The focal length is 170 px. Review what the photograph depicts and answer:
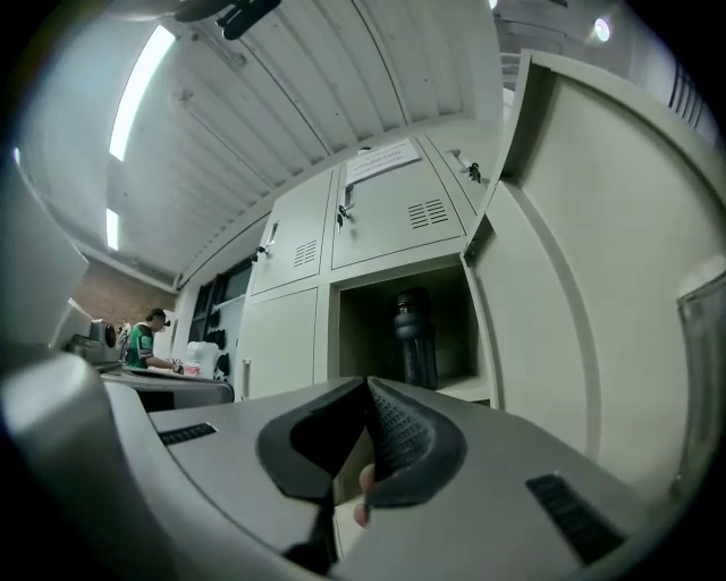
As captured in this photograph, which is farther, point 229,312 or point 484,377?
point 229,312

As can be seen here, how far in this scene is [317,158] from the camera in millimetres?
1435

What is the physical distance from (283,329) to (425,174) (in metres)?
0.489

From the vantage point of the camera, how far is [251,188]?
5.292 ft

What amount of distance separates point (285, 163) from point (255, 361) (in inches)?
74.99

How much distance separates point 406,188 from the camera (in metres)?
0.356

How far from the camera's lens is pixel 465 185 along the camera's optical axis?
29.4cm

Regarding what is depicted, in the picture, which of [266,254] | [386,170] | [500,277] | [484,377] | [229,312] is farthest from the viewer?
[229,312]

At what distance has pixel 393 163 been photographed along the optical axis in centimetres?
40.9

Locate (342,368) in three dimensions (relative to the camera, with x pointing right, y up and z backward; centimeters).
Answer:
(-4.4, -14.6, -30.6)

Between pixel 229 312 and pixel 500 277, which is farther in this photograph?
pixel 229 312

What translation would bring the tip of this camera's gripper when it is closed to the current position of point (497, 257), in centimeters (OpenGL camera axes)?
(16.3, 9.3, -6.5)

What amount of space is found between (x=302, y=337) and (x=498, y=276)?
34.1 centimetres

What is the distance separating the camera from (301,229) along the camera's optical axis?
0.466 metres

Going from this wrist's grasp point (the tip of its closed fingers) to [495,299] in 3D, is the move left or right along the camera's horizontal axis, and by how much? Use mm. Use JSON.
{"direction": "right", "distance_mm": 173}

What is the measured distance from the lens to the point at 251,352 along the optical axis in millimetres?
382

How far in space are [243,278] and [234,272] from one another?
486mm

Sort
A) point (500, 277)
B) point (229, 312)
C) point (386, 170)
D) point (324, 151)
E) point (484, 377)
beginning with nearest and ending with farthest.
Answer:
point (500, 277) < point (484, 377) < point (386, 170) < point (324, 151) < point (229, 312)

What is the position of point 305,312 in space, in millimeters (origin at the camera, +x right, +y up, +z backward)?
(-123, -45, -343)

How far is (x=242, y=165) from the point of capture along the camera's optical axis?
1329 mm

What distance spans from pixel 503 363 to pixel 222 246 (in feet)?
9.946

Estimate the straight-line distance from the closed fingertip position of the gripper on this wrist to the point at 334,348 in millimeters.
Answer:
210

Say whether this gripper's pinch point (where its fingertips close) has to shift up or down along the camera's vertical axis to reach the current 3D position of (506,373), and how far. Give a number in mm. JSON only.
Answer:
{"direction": "down", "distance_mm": 49}

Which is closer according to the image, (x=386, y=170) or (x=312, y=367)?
(x=312, y=367)

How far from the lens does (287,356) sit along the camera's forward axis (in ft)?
1.065

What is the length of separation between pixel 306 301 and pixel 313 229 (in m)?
0.206

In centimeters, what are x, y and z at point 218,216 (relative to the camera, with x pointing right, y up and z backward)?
(-204.0, 103.7, -184.4)
